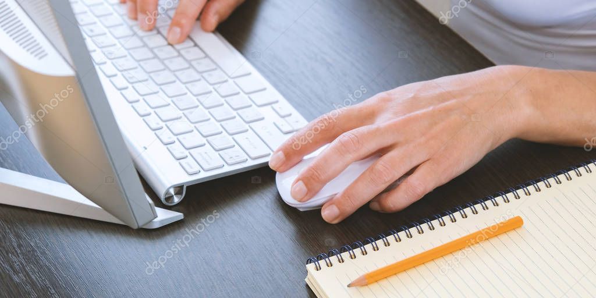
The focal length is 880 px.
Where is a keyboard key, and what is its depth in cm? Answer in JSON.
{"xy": [220, 53], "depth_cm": 80.8}
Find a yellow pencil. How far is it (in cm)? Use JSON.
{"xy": [438, 252], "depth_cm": 62.3}
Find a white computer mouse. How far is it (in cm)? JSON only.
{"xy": [326, 190], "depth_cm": 67.5}
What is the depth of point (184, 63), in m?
0.79
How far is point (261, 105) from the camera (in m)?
0.75
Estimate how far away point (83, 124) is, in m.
0.57
